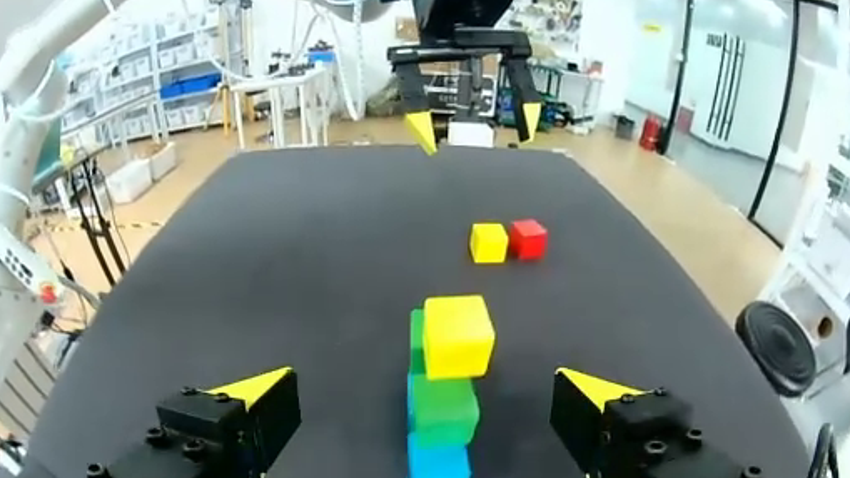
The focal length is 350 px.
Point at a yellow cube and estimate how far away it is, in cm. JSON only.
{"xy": [458, 330], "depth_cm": 16.0}
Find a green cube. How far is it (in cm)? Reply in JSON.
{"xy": [445, 403], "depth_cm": 15.9}
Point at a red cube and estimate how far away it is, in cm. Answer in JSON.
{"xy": [530, 236], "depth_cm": 35.4}
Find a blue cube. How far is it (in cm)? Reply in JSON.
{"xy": [440, 470], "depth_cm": 15.7}
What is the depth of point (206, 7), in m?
2.716
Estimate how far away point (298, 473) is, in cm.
16.8
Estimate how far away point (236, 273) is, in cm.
31.4
